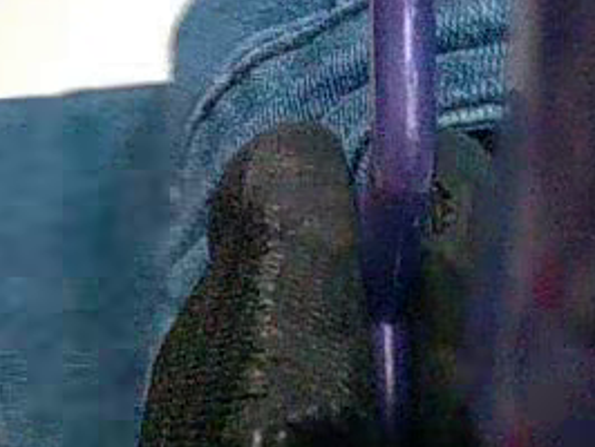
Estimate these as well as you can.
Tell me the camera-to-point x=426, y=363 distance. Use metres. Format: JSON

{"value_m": 0.070}

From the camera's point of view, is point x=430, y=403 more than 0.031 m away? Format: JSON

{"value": true}

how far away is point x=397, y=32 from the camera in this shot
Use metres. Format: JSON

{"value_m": 0.075}

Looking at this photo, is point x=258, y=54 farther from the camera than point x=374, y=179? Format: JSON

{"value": true}

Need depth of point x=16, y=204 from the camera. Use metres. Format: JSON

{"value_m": 0.199}

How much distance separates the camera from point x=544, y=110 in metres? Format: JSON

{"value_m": 0.061}

